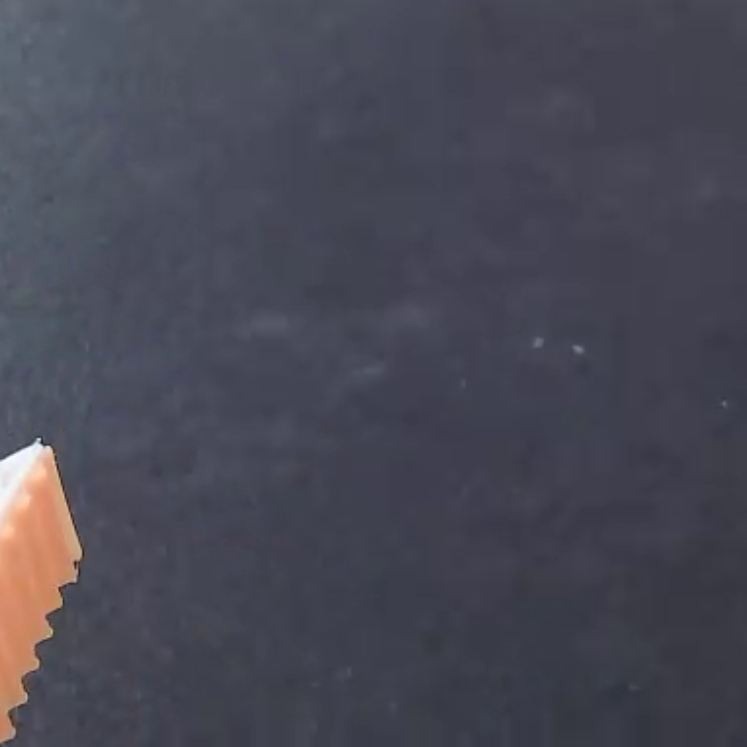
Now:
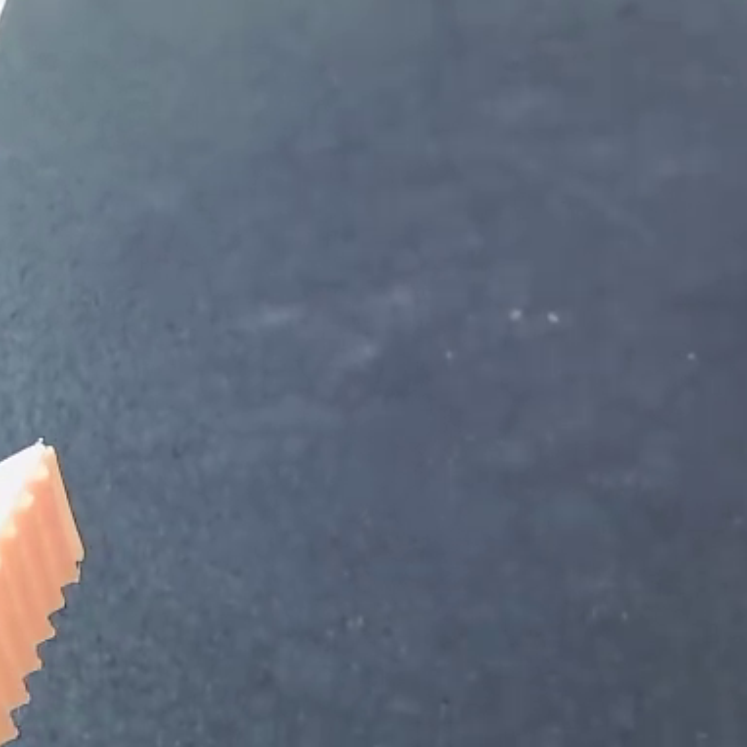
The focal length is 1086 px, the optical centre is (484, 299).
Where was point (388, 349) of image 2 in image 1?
[394, 370]
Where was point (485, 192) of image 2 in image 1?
[510, 201]
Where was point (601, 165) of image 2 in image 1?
[636, 181]
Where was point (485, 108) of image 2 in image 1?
[515, 107]
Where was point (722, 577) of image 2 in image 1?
[737, 650]
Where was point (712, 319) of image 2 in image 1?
[745, 364]
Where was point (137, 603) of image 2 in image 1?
[108, 632]
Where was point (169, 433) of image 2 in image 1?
[150, 446]
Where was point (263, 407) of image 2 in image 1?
[254, 426]
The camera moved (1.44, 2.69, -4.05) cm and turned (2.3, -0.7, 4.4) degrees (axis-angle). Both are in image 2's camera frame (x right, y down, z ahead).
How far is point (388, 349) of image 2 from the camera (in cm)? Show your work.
Match in image 1: (394, 370)
Lens distortion: small
With the camera's turn undone = (394, 370) rotated by (-2.3, 0.7, -4.4) degrees = (414, 420)
Parallax in y = 420 - 349 = 71 px
Pixels from centre = 420 - 299 = 121 px
Depth = (focal length * move down - pixels from centre * move ahead) / parallax = (1086 * 2.69 - 121 * (-4.05)) / 71 = (2921.34 - (-490.05)) / 71 = 3411.39 / 71 = 48.0 cm
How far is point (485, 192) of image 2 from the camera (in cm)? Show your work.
Match in image 1: (510, 201)
Lens distortion: small
With the camera's turn undone = (510, 201) rotated by (-2.3, 0.7, -4.4) degrees = (517, 243)
Parallax in y = 243 - 192 = 51 px
Pixels from centre = 243 - 299 = -56 px
Depth = (focal length * move down - pixels from centre * move ahead) / parallax = (1086 * 2.69 - (-56) * (-4.05)) / 51 = (2921.34 - 226.8) / 51 = 2694.54 / 51 = 52.8 cm
